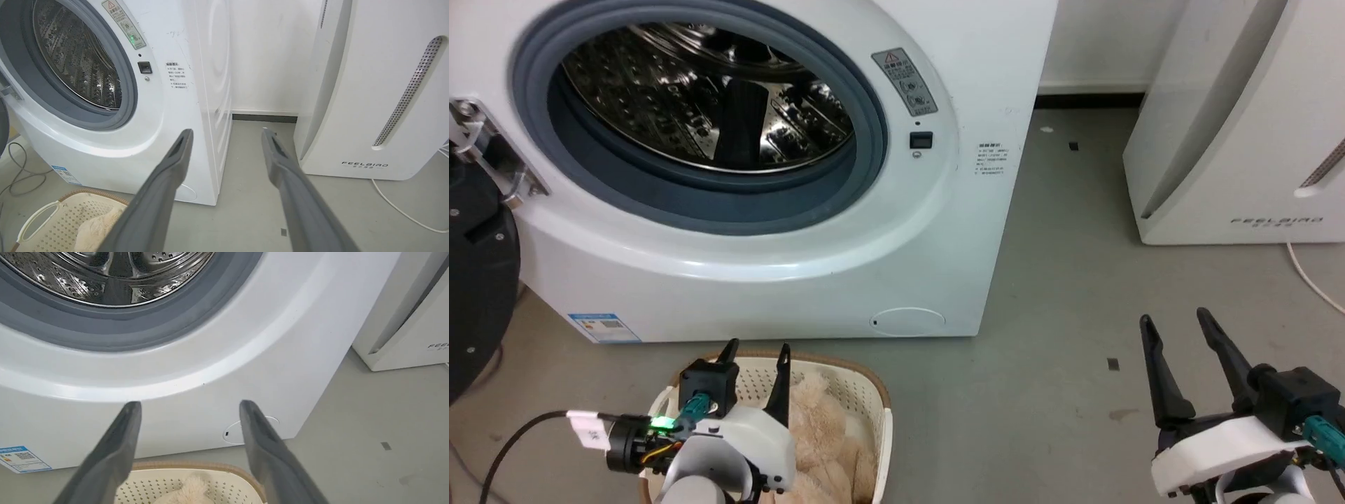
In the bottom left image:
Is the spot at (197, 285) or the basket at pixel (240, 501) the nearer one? the spot at (197, 285)
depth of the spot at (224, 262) about 0.28 metres
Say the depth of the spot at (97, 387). about 0.35 metres
